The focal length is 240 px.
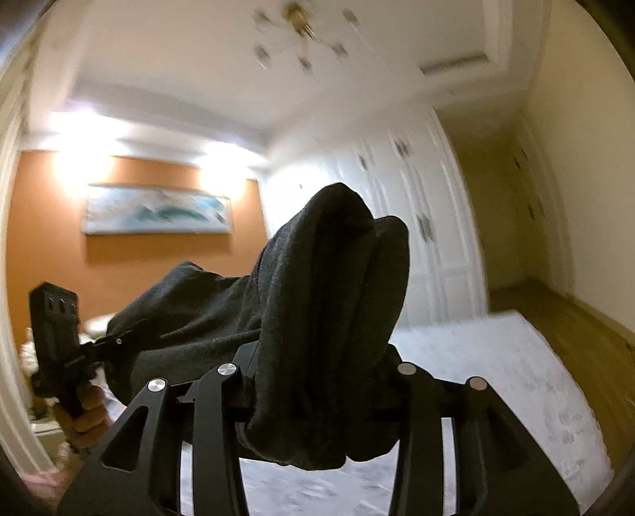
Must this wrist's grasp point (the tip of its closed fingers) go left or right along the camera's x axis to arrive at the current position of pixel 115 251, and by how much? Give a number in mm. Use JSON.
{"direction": "left", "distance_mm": 1525}

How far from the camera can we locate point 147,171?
5.519 feet

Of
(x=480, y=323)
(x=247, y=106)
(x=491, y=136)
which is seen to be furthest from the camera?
(x=491, y=136)

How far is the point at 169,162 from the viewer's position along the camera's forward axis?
6.220 feet

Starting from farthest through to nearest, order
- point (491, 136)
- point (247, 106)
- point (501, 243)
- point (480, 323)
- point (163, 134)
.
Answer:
point (501, 243), point (491, 136), point (247, 106), point (163, 134), point (480, 323)

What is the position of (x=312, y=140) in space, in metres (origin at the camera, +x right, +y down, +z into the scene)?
(-0.049, -1.300, 2.460)

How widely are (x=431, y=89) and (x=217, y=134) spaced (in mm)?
2178

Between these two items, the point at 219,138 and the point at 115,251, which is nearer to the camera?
the point at 115,251

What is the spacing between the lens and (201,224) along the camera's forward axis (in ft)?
6.92

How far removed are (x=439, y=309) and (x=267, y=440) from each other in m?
2.31

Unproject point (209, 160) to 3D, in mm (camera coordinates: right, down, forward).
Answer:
(-1141, -1048, 2267)

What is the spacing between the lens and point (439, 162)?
1891 mm

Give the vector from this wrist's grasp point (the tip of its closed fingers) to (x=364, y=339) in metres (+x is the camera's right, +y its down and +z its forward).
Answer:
(0.018, -0.004, -0.035)

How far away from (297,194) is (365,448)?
2802 mm

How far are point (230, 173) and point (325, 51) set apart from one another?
65.87 inches

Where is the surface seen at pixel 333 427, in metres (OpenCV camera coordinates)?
(0.007, 0.070, 0.083)

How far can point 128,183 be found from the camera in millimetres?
1520

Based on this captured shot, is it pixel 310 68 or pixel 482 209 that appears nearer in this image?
pixel 310 68

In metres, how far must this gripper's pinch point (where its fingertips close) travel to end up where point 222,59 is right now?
2.17

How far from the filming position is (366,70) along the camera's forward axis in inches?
65.23

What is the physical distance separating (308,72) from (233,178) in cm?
143.1

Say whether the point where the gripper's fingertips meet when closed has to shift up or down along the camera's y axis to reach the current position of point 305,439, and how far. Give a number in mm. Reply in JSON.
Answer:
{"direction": "down", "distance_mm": 40}

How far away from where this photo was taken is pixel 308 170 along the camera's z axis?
2.65m

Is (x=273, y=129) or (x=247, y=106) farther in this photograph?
(x=273, y=129)

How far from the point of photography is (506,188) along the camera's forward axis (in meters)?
2.98

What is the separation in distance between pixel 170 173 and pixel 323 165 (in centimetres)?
160.3

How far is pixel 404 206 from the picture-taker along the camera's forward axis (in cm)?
213.5
